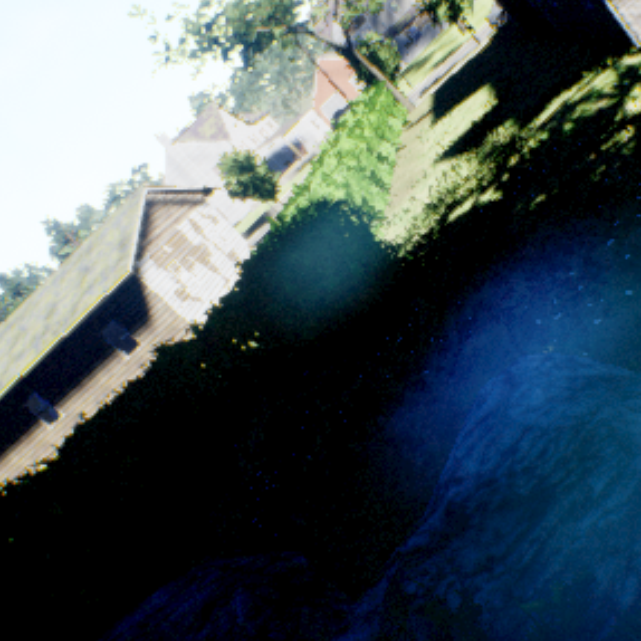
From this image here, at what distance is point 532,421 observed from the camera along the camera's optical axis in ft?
8.07

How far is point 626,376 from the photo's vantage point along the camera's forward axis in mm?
2724

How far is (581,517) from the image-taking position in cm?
196

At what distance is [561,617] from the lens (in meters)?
1.84

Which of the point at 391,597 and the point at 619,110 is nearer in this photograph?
the point at 391,597

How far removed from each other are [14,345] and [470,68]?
2555 centimetres

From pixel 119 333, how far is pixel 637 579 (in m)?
41.6

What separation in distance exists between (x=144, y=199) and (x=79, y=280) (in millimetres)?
4281

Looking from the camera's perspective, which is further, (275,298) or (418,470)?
(275,298)

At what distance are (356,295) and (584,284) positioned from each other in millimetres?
6111

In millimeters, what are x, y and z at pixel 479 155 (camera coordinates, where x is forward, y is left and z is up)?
(18666, -4316, 4464)

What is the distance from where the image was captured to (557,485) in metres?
2.15

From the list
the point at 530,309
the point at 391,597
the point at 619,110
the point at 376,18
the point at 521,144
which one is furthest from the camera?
the point at 376,18

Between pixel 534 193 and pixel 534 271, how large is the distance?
3.14 metres

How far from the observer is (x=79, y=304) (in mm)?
29268

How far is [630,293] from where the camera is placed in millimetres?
7468

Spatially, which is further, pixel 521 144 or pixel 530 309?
pixel 521 144

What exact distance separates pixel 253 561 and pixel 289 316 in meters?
9.73

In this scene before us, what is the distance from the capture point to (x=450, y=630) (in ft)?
6.64

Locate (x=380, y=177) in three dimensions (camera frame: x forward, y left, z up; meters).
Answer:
(24.42, -2.17, 4.96)

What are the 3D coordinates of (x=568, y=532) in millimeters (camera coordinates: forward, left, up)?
(1974, -708, -601)

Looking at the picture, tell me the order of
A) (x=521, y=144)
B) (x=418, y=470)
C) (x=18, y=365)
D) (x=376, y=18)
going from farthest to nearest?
(x=376, y=18) > (x=18, y=365) > (x=521, y=144) > (x=418, y=470)

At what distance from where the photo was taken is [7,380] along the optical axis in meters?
30.4
